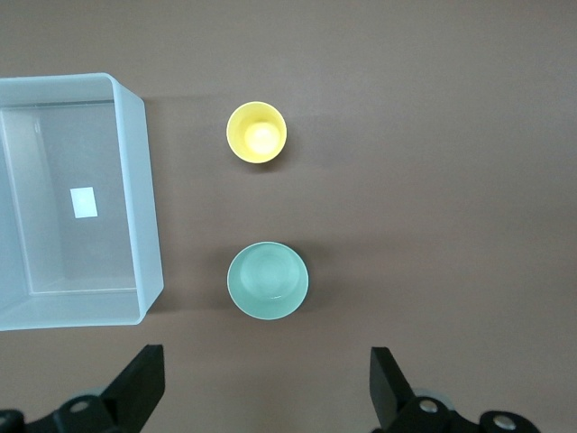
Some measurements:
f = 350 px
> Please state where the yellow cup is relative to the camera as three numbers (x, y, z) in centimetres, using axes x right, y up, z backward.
(-5.1, 14.0, -52.4)
